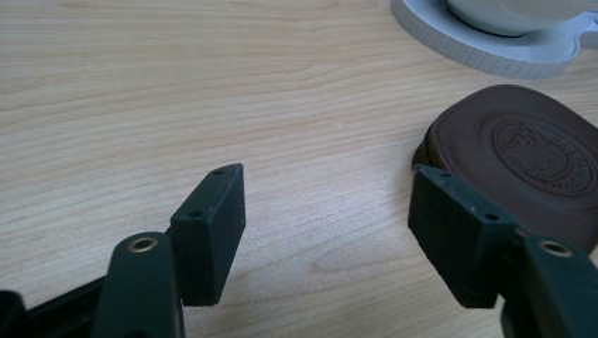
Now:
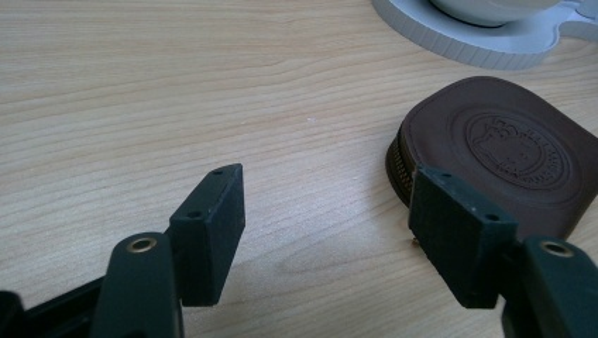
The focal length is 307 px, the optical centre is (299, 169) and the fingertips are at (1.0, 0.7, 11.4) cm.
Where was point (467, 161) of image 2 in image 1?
[496, 166]
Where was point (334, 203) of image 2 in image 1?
[364, 205]
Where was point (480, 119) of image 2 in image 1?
[506, 125]
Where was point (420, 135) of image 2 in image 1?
[448, 140]
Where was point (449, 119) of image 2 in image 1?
[476, 125]
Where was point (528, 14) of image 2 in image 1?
[548, 25]
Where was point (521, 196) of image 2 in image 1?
[550, 202]
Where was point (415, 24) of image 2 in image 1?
[436, 33]
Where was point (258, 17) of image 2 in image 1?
[283, 25]
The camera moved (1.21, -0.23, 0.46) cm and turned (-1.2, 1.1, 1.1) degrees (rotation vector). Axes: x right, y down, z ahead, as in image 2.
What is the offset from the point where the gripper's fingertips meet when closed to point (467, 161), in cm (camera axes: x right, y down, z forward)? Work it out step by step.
Match in image 1: (496, 166)
Lens distortion: small
Without the rotation = (496, 166) rotated by (1.2, -1.1, -1.1) degrees = (488, 156)
Disparity in x = 488 − 467 = 21 px
Pixels from centre = 488 − 299 = 189 px
Depth = (focal length × move right − pixels from centre × move ahead) / disparity = (307 × 1.21 − 189 × 0.46) / 21 = (371.47 − 86.94) / 21 = 284.53 / 21 = 13.5 cm
Right of the camera = (x − centre x) × depth / focal length = (467 − 299) × 13.5 / 307 = 7.4 cm
Down from the camera = (y − centre y) × depth / focal length = (161 − 169) × 13.5 / 307 = -0.4 cm
Offset = (right, down, depth) − fingertips = (7.4, -0.4, 13.5) − (1.0, 0.7, 11.4) = (6.4, -1.1, 2.1) cm
Between the fingers? no
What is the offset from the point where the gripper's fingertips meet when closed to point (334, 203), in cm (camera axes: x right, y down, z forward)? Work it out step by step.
Match in image 1: (364, 205)
Lens distortion: small
Without the rotation = (364, 205) rotated by (1.2, -1.1, -1.1) degrees = (358, 197)
Disparity in x = 358 − 334 = 24 px
Pixels from centre = 358 − 299 = 59 px
Depth = (focal length × move right − pixels from centre × move ahead) / disparity = (307 × 1.21 − 59 × 0.46) / 24 = (371.47 − 27.14) / 24 = 344.33 / 24 = 14.3 cm
Right of the camera = (x − centre x) × depth / focal length = (334 − 299) × 14.3 / 307 = 1.6 cm
Down from the camera = (y − centre y) × depth / focal length = (203 − 169) × 14.3 / 307 = 1.6 cm
Offset = (right, down, depth) − fingertips = (1.6, 1.6, 14.3) − (1.0, 0.7, 11.4) = (0.6, 0.9, 2.9) cm
Between the fingers? no
